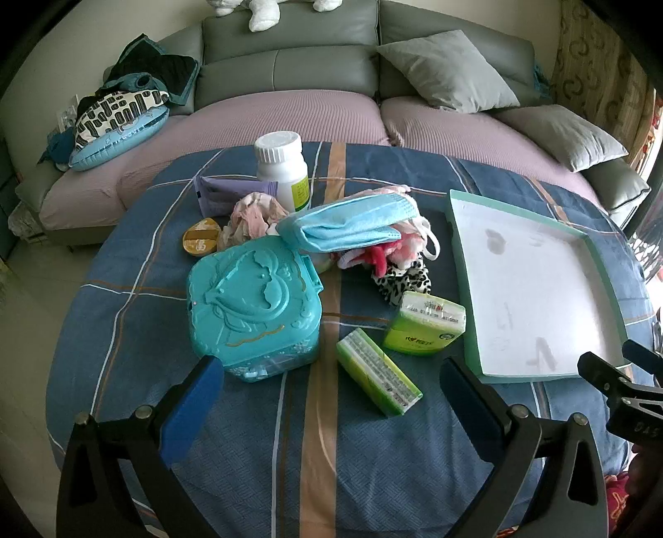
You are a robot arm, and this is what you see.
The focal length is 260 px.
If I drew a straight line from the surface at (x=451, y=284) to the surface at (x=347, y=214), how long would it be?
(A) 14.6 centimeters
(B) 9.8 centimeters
(A)
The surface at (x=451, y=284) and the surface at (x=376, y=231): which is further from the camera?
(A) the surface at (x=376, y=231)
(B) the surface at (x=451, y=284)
(B)
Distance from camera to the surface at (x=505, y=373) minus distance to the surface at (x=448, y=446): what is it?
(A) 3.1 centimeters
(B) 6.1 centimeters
(A)
